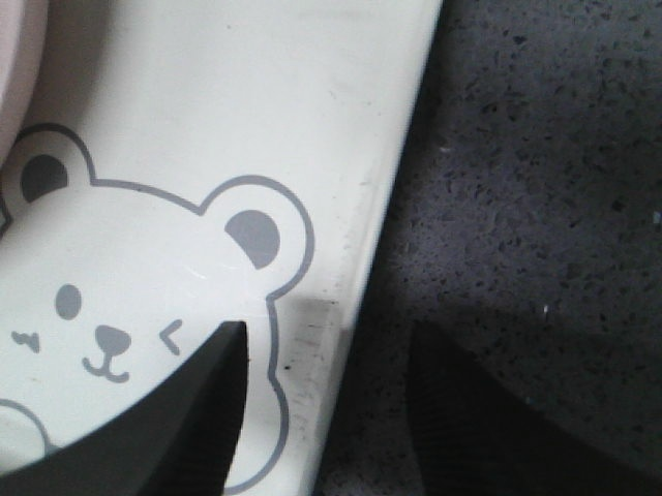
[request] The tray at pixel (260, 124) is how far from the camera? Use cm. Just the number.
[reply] 14.2
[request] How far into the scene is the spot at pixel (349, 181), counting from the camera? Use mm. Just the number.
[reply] 137
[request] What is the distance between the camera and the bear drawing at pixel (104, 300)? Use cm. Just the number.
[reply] 15.3
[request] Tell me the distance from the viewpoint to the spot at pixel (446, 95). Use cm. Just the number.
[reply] 13.3
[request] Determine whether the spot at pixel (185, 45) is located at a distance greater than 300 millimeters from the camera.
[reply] no
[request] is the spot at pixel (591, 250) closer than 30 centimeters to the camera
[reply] yes
